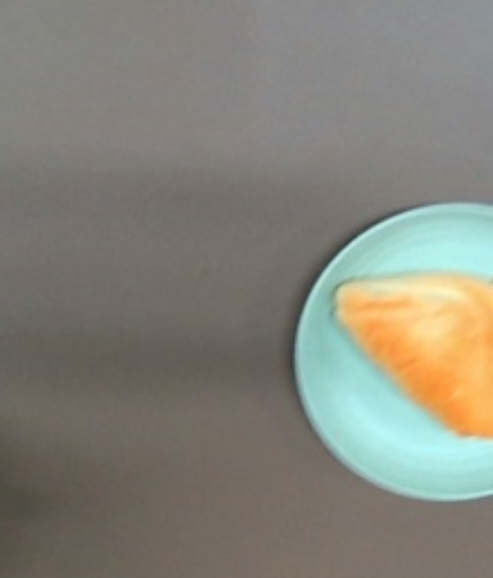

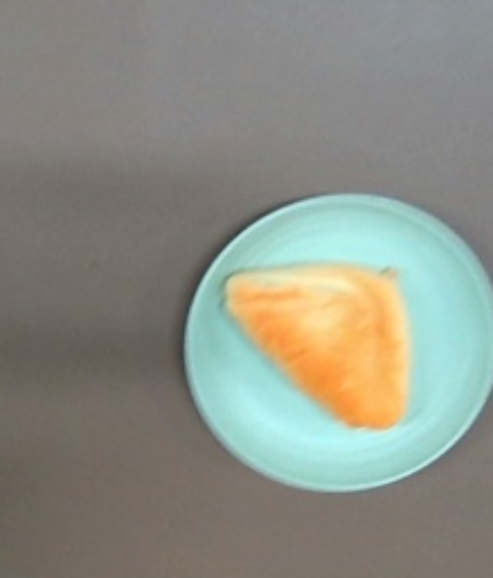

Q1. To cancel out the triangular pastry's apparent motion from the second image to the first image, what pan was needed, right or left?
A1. Right.

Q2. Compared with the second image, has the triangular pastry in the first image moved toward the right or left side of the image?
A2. Right.

